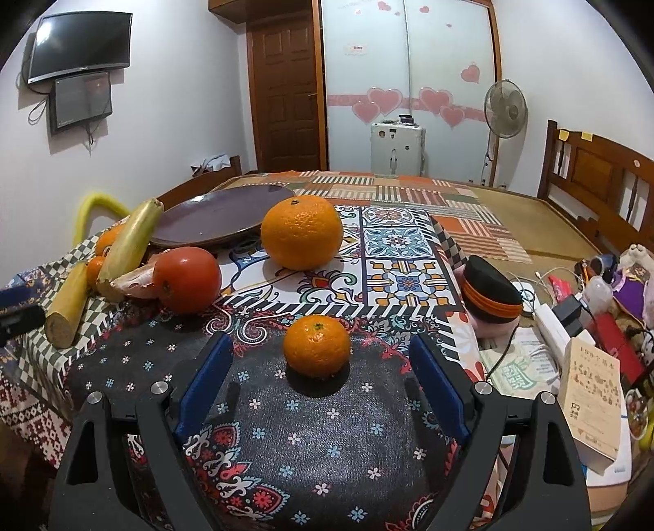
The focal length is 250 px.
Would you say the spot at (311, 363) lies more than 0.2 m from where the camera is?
No

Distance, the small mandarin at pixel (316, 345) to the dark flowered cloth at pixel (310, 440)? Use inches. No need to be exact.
approx 2 in

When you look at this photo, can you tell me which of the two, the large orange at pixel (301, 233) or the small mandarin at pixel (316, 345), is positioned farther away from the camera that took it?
I'd go with the large orange.

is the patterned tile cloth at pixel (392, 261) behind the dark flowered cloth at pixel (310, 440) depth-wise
Yes

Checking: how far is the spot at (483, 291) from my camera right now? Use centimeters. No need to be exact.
About 32 cm from the camera.

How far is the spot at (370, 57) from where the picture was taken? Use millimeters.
Looks like 1455 mm.

